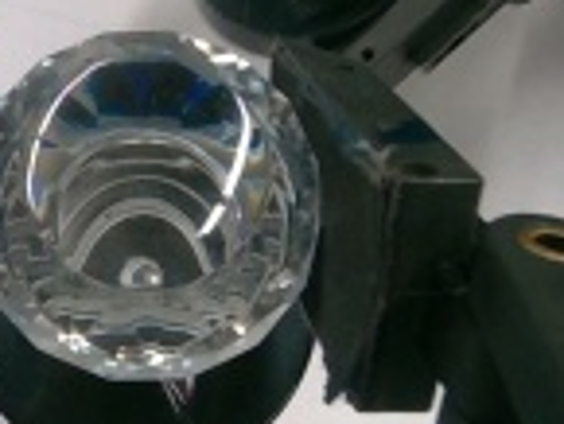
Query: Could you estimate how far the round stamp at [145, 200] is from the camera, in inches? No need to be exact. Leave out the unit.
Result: 4
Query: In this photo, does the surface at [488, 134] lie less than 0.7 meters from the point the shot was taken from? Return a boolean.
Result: true
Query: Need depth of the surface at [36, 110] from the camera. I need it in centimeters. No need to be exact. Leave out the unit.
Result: 9
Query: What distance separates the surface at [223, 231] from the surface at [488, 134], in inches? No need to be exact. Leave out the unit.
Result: 8
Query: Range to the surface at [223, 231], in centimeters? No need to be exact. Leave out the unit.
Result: 10
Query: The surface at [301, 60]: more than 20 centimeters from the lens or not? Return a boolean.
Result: false
